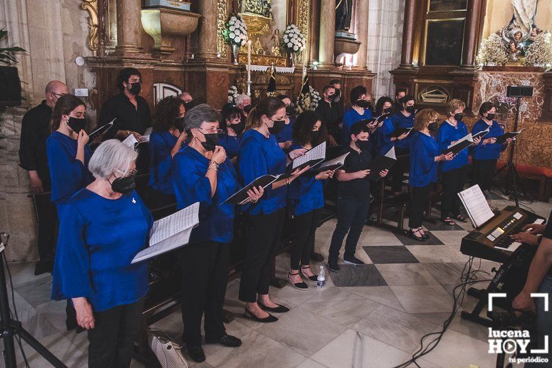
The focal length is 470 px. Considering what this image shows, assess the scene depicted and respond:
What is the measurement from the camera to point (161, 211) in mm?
4552

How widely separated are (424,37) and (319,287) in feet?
30.4

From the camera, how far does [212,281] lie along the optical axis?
11.7ft

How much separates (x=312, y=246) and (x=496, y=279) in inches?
72.2

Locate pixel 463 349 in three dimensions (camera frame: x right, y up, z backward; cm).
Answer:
(155, -136, -385)

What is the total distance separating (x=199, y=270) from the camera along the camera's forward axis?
11.1 feet

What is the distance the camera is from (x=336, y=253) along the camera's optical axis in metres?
5.23

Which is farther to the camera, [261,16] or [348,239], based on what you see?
[261,16]

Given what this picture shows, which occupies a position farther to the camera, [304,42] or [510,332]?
[304,42]

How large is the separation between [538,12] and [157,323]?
10713mm

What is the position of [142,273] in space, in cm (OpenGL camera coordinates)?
(-79, -53, -276)

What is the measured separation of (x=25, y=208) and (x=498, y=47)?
10.5 metres

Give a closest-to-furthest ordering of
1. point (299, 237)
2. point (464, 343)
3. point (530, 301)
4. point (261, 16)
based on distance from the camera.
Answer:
point (530, 301)
point (464, 343)
point (299, 237)
point (261, 16)

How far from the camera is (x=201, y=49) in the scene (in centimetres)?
769

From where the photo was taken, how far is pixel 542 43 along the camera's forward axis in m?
10.4

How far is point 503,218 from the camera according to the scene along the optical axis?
432 cm

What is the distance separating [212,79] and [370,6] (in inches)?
258

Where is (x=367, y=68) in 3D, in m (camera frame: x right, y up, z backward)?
(2.38, 2.99, -12.12)

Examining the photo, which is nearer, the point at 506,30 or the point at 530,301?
the point at 530,301

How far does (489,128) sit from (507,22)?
4.92 m

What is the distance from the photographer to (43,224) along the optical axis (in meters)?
4.91

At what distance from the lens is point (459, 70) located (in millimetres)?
11305

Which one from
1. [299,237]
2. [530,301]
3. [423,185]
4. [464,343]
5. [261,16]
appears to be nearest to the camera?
[530,301]
